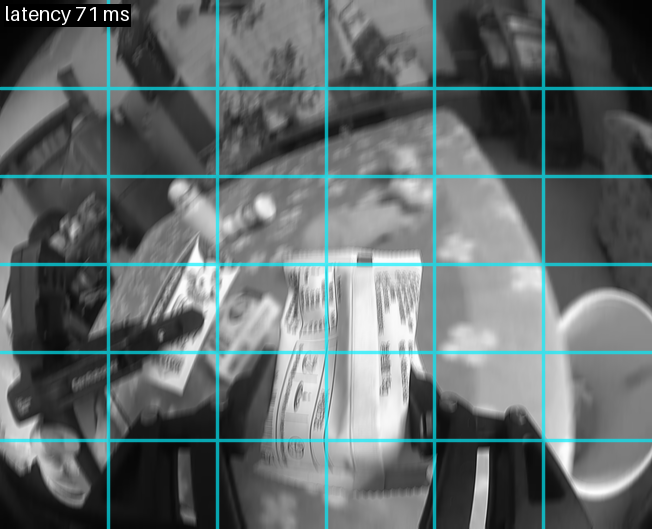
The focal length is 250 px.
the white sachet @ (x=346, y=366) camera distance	0.10m
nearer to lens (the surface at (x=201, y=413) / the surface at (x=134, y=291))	The surface at (x=201, y=413)
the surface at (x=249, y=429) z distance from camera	0.07m
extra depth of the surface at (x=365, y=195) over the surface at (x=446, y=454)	0.32m
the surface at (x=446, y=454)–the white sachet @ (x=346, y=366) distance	0.05m
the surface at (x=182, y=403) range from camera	0.26m
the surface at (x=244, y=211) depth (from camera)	0.43m
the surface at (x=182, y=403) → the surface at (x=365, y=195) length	0.40m
